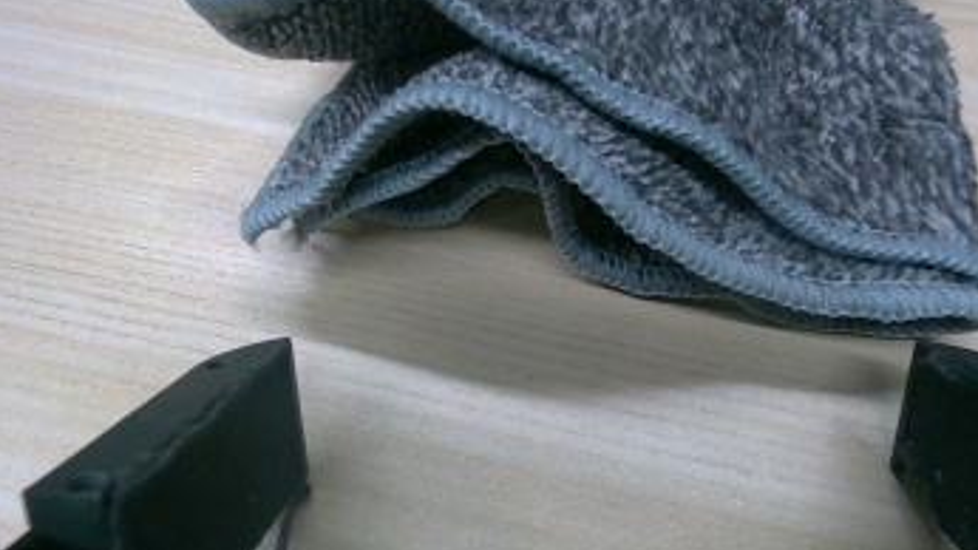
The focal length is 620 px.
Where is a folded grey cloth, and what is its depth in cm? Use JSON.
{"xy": [681, 137], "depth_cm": 8.7}
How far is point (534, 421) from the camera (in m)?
0.101
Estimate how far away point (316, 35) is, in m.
0.100
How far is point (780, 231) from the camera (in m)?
0.094
